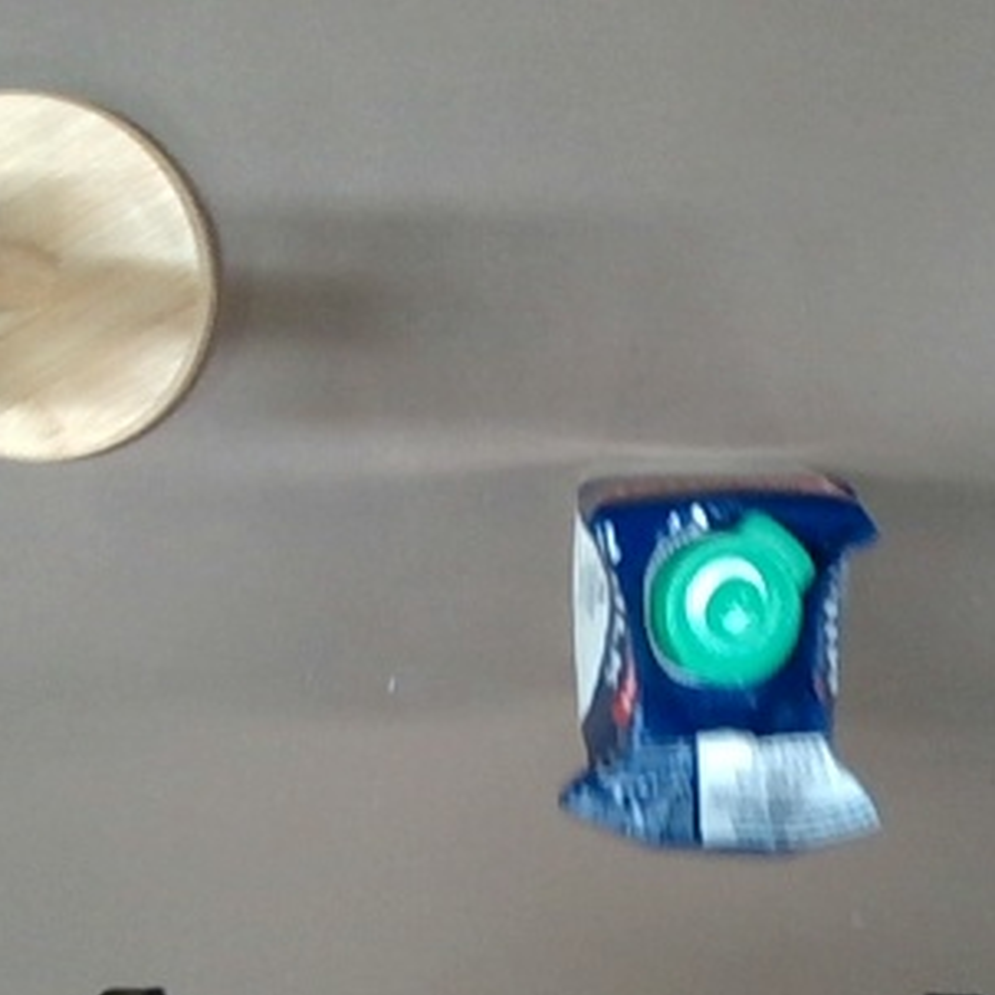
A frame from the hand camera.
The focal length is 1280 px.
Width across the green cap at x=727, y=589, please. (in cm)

roughly 4 cm

